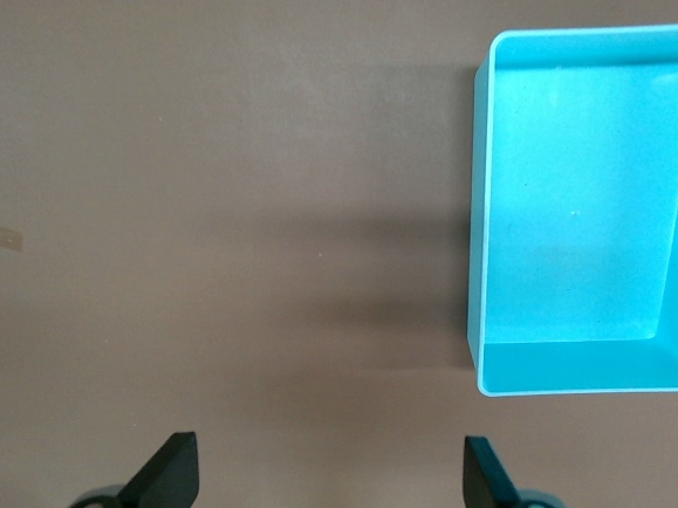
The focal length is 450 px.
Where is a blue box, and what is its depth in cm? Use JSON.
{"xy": [602, 275], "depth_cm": 51.0}
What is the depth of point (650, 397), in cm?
55.5
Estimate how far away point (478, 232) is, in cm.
43.8
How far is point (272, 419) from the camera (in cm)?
57.3
